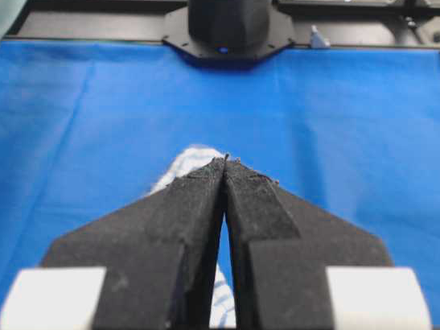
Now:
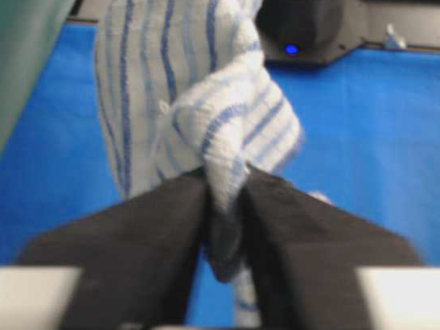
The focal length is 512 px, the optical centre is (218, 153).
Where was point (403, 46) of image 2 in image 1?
[327, 44]
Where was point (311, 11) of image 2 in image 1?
[238, 9]
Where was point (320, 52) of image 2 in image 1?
[251, 51]
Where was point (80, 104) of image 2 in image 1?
[17, 102]
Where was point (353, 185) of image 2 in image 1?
[291, 148]
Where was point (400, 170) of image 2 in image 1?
[334, 135]
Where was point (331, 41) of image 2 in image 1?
[261, 43]
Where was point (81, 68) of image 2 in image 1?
[19, 75]
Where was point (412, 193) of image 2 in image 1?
[348, 151]
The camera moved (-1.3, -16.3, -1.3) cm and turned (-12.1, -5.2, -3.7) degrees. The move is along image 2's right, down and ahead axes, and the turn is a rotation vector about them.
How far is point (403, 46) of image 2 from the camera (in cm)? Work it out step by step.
Same point in image 1: (327, 44)
Lens distortion: small
With the camera's turn undone = (327, 44) rotated by (12.1, 5.2, 3.7) degrees = (398, -71)
Disparity in y = -71 − 46 = -117 px
Pixels from centre = -71 − 153 = -224 px
Depth = (focal length × move down − pixels from centre × move ahead) / disparity = (512 × (-16.3) − (-224) × (-1.3)) / (-117) = (-8345.6 − 291.2) / (-117) = -8636.8 / (-117) = 73.8 cm
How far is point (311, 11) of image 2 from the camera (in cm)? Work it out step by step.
Same point in image 1: (238, 9)
Lens distortion: small
With the camera's turn undone = (238, 9) rotated by (12.1, 5.2, 3.7) degrees = (303, -116)
Disparity in y = -116 − 11 = -127 px
Pixels from centre = -116 − 153 = -269 px
Depth = (focal length × move down − pixels from centre × move ahead) / disparity = (512 × (-16.3) − (-269) × (-1.3)) / (-127) = (-8345.6 − 349.7) / (-127) = -8695.3 / (-127) = 68.5 cm
